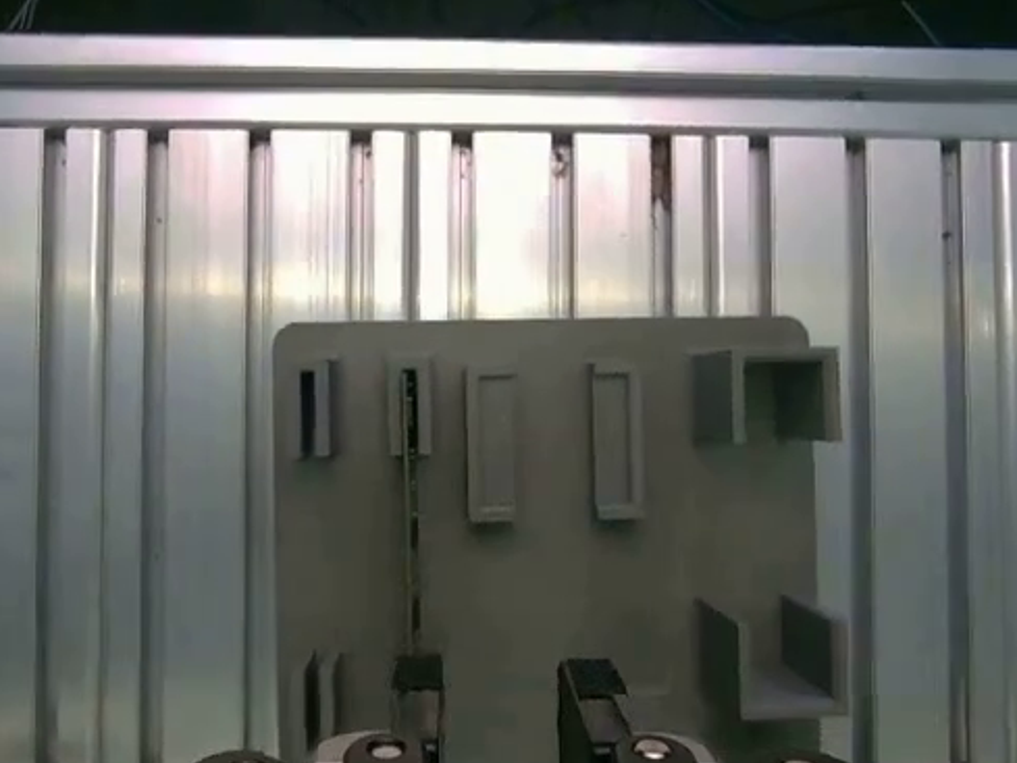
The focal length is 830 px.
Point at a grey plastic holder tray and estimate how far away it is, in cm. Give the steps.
Pixel: (620, 508)
Opposite edges: (278, 567), (815, 559)
Size in the image = sqrt((815 - 278)^2 + (567 - 559)^2) = 537 px
Real size ≈ 20.5 cm
Distance = focal length * real size / size in the image = 830 * 20.5 / 537 = 31.7 cm
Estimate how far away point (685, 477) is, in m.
0.314
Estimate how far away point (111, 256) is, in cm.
31.9
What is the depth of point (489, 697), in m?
0.310
